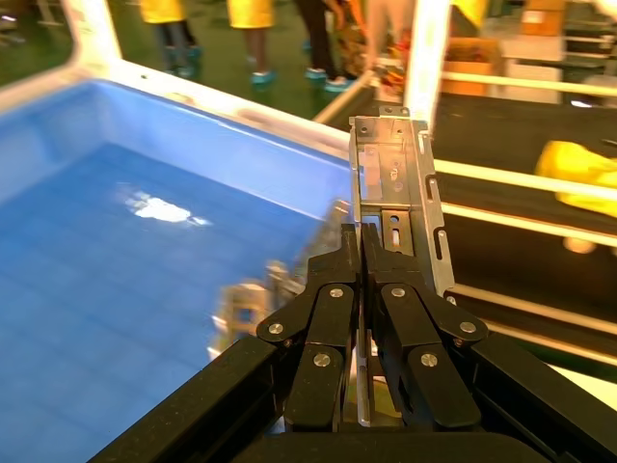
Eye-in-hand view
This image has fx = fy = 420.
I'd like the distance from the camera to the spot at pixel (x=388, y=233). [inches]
Approx. 7.4 inches.
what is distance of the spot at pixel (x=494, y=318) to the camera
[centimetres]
Approx. 116.7 centimetres.
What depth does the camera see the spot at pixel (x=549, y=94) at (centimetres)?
Approx. 156.2 centimetres.
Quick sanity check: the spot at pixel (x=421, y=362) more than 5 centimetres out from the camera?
Yes.
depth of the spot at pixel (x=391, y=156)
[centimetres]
Approx. 21.0 centimetres.
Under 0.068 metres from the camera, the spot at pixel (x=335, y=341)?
No.
